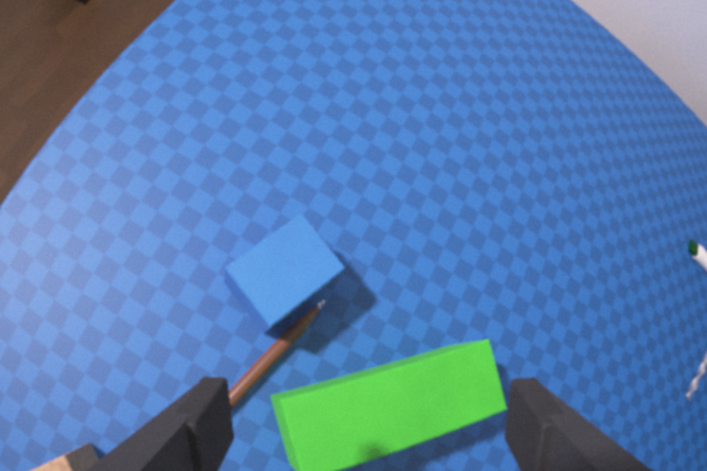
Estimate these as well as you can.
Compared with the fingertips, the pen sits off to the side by 5 cm to the left.
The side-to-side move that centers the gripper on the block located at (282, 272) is 4 cm to the left.
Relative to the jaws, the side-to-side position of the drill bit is 31 cm to the right.
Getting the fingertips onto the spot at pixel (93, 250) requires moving 16 cm to the left, 3 cm up and 13 cm forward.
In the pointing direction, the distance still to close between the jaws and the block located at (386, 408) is 10 cm.
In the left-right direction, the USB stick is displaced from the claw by 32 cm to the right.
